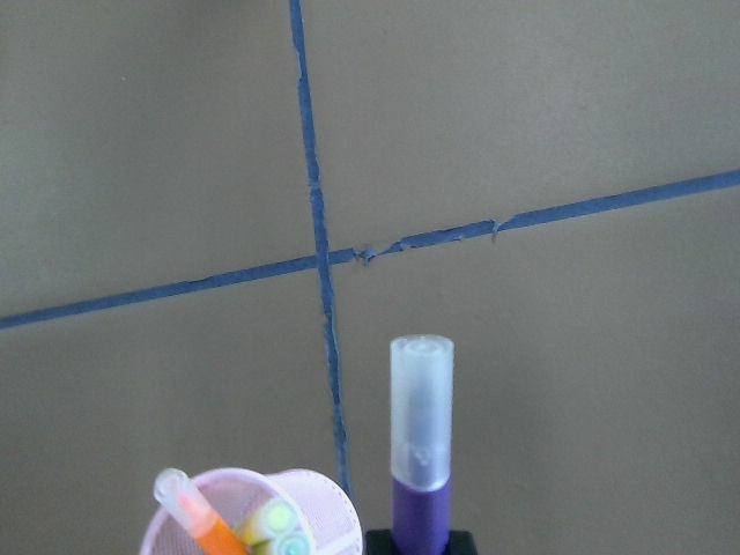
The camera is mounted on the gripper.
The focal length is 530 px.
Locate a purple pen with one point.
(422, 452)
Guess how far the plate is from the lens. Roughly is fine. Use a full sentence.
This image doesn't seem to have a plate in it.
